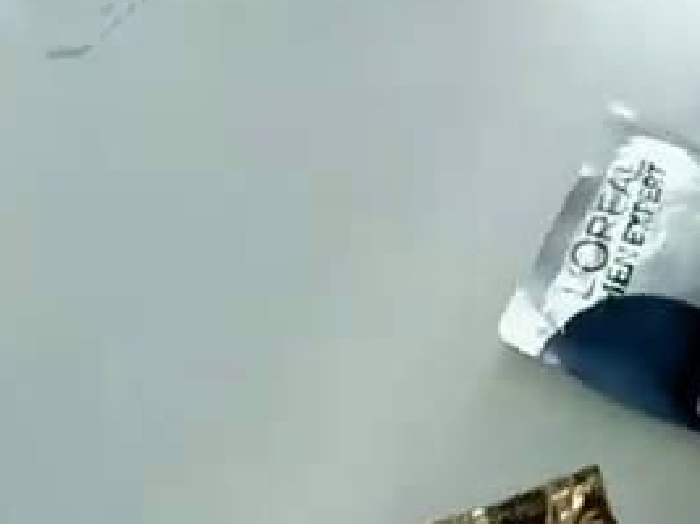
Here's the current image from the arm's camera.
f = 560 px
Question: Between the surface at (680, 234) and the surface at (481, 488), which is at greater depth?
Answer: The surface at (680, 234)

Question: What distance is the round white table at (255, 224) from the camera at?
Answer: 197 mm

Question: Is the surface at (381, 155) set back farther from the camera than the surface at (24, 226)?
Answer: Nope

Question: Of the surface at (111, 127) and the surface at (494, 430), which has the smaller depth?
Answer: The surface at (494, 430)

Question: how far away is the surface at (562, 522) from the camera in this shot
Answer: 123 mm

